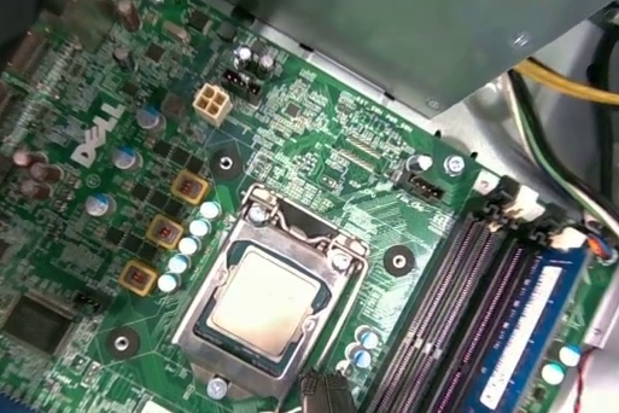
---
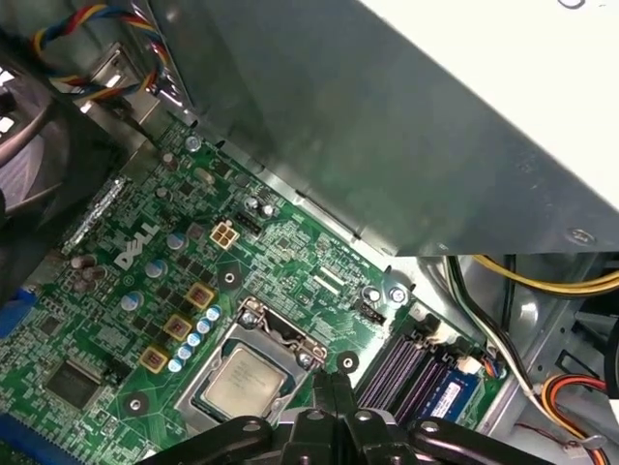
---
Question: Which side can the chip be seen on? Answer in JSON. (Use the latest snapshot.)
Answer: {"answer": "left"}

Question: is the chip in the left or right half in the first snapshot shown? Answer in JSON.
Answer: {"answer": "left"}

